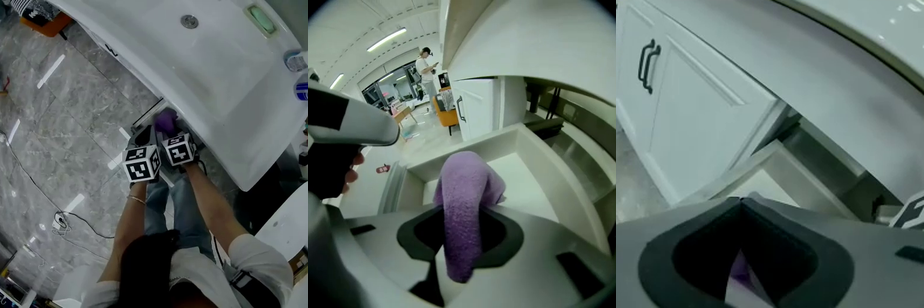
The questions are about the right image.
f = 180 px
Input: Which is nearest the camera out of point column 859, row 145 and point column 768, row 122?
Output: point column 859, row 145
Input: Based on this photo, what's the distance between point column 768, row 122 and point column 837, row 21?
Output: about 146 millimetres
Input: Need the farther of point column 837, row 21 and point column 621, row 168 from the camera.
Output: point column 621, row 168
Input: Distance of point column 771, row 5 from the lens?
Output: about 149 millimetres
Input: Guess how far point column 656, row 80 is from the lens.
Output: about 307 millimetres
Input: At what distance from the camera does point column 649, row 64 appear?
Output: about 282 millimetres
Input: In three-dimensional space, how far apart are point column 649, row 64 and point column 771, row 5?
Output: about 292 millimetres
